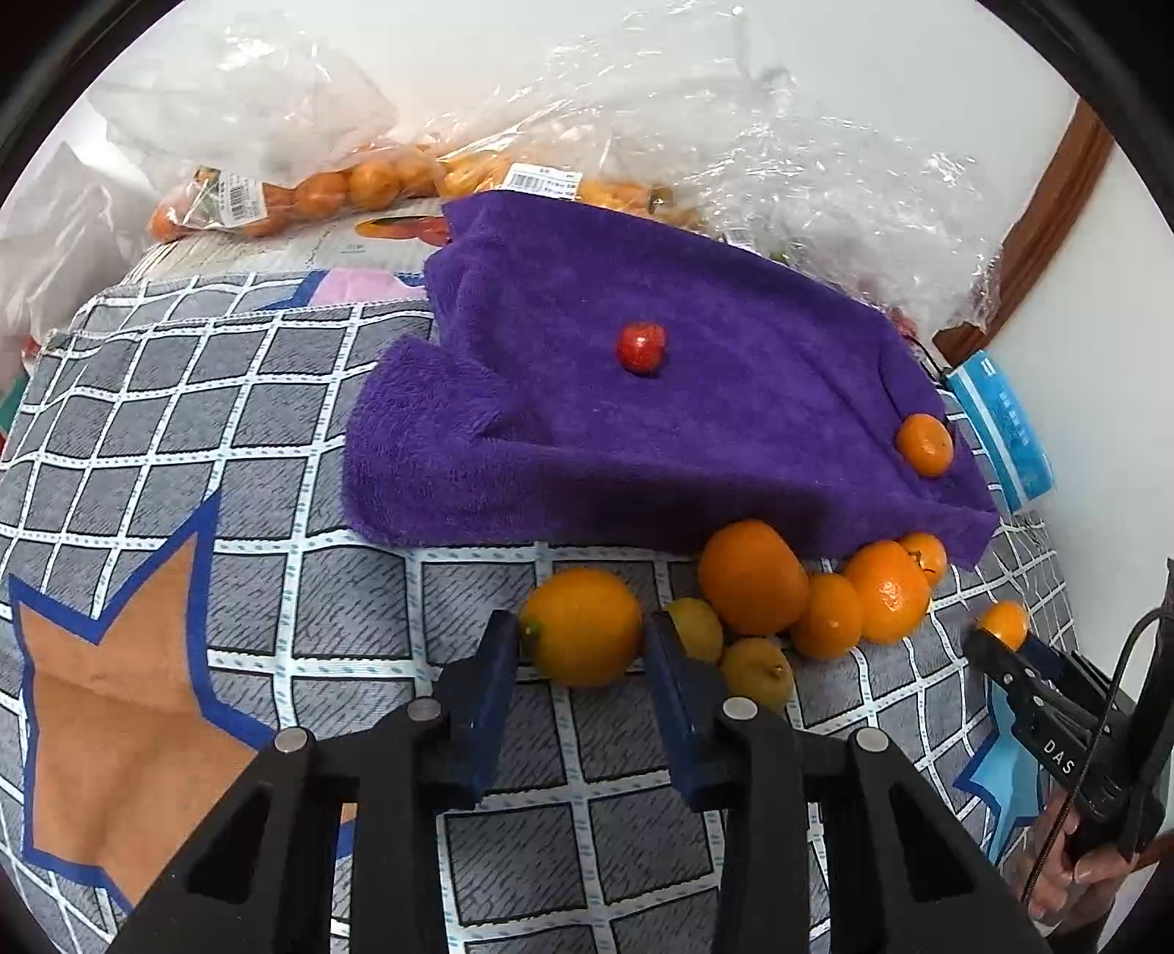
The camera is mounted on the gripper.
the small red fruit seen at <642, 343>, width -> 2.1 cm
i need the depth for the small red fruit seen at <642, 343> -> 18.9 cm
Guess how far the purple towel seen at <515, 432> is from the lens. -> 13.1 cm
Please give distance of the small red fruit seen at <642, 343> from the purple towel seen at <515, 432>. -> 9.0 cm
